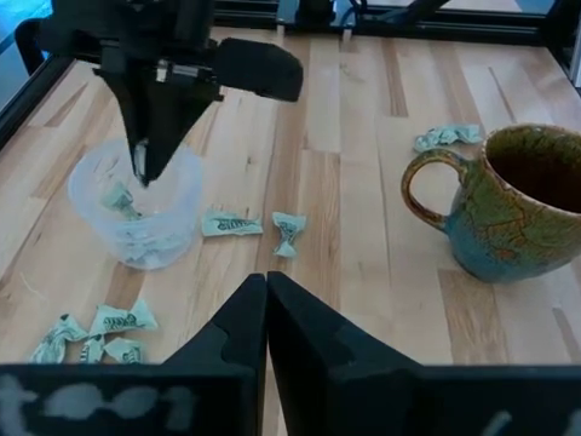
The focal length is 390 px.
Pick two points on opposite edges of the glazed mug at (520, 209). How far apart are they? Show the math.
Real size ≈ 11.4 cm
Edge pixels: (497, 131), (539, 273)
Size in pixels = √((539 − 497)² + (273 − 131)²) = 148 px
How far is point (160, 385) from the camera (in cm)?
3.5
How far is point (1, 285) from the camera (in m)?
0.35
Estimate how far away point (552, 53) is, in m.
0.59
